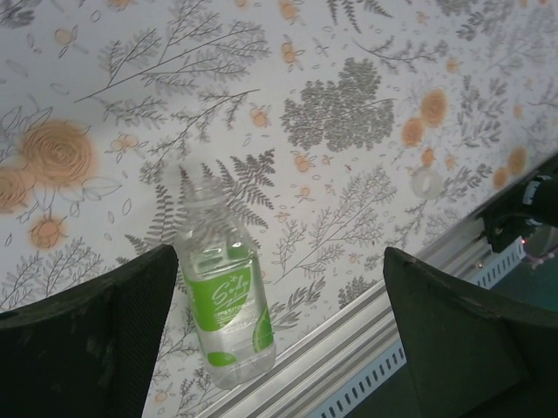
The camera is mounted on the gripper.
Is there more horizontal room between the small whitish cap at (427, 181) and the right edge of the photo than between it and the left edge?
no
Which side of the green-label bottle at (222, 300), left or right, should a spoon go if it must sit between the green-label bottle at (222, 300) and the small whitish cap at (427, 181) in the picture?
right
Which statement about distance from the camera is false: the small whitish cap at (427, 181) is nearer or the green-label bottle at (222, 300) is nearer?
the small whitish cap is nearer
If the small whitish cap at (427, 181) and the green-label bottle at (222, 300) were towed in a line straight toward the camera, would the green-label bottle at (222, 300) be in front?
yes
